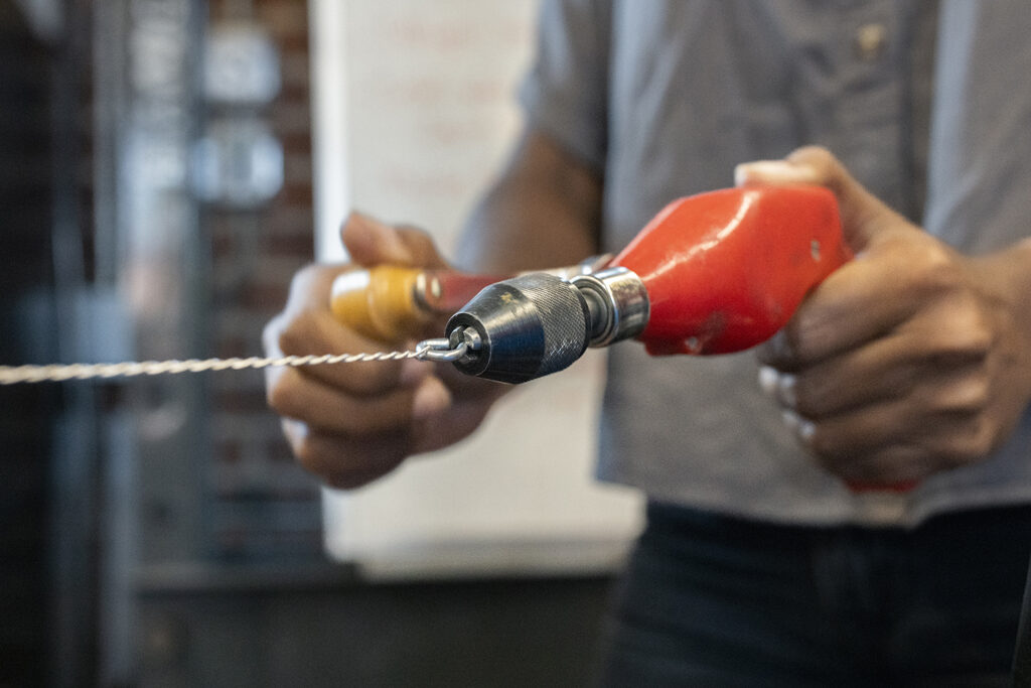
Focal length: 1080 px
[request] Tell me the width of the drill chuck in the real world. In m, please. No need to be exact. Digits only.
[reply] 0.03
